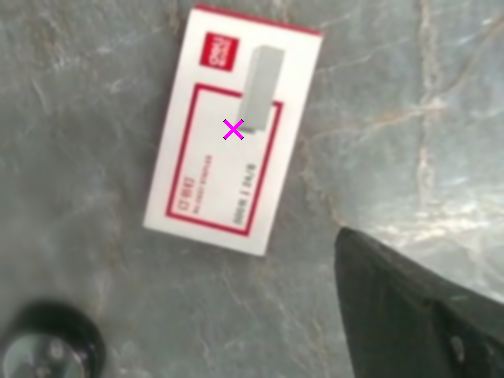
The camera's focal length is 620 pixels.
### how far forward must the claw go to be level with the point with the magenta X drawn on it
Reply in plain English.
The gripper's remaining advance to be level with the point with the magenta X drawn on it is 0.047 metres.

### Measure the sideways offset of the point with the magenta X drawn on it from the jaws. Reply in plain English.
The left-right offset of the point with the magenta X drawn on it with respect to the end effector is 0.024 metres right.

